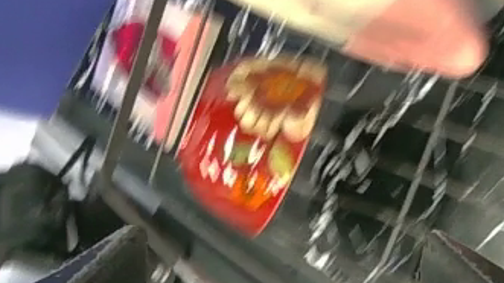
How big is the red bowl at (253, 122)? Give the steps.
Physical size ≈ 10.0 cm
Edges: (218, 217), (276, 58)
Size in the image = √((276 - 218)² + (217 - 58)²) = 169 px
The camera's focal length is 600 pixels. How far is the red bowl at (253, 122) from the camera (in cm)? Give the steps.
Depth = focal length × physical size / size in the image = 600 × 10.0 / 169 = 35.5 cm
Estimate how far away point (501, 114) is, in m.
0.344
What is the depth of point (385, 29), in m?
0.314
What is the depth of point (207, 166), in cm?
34.6
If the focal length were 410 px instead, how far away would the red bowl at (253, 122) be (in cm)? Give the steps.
Depth = focal length × physical size / size in the image = 410 × 10.0 / 169 = 24.3 cm
